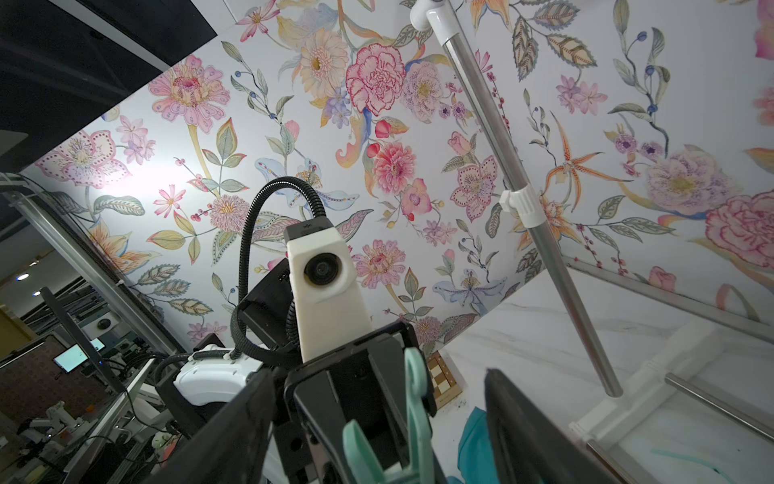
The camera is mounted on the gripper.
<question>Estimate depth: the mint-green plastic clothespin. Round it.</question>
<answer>4 inches</answer>
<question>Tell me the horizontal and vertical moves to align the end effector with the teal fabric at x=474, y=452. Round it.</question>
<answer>5 inches right / 14 inches down</answer>
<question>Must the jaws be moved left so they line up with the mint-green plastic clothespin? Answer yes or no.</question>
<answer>no</answer>
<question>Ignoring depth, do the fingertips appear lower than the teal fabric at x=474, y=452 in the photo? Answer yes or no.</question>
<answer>no</answer>
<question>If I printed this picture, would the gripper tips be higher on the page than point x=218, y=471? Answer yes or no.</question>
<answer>yes</answer>
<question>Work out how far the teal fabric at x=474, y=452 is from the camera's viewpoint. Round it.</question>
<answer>16 inches</answer>
